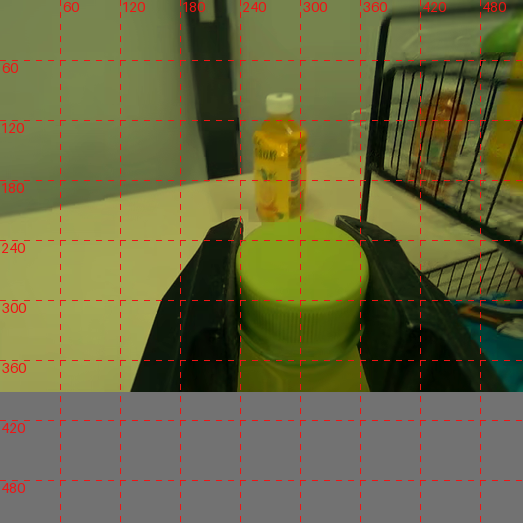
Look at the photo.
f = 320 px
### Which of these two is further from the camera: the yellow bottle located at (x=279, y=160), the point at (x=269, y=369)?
the yellow bottle located at (x=279, y=160)

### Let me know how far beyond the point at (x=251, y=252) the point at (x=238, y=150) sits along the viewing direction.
617 millimetres

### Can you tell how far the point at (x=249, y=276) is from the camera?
70 millimetres

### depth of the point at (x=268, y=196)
392 millimetres

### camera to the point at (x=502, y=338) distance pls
164 millimetres

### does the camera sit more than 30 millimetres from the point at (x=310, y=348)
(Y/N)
Y

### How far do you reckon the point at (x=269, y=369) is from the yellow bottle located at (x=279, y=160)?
300 millimetres

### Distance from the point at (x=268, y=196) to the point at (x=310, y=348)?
326 millimetres

